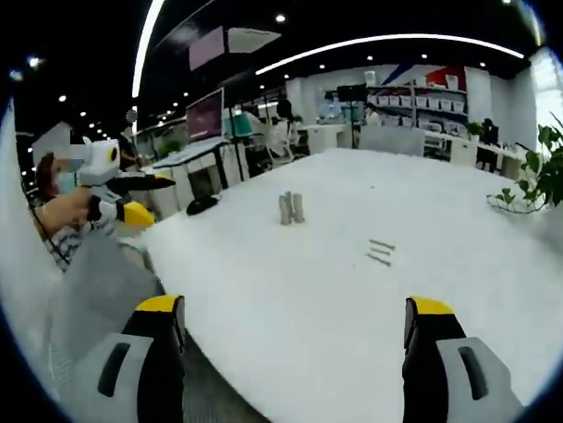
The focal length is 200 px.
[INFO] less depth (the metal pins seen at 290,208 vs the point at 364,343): the point at 364,343
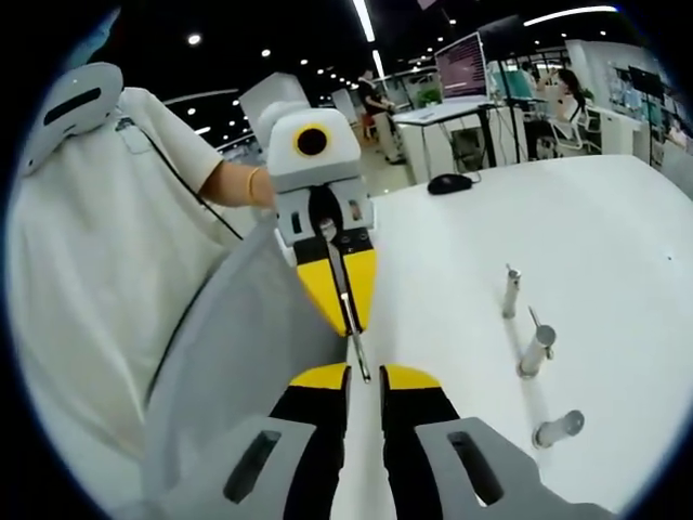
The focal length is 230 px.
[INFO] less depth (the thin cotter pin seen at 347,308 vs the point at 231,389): the thin cotter pin seen at 347,308
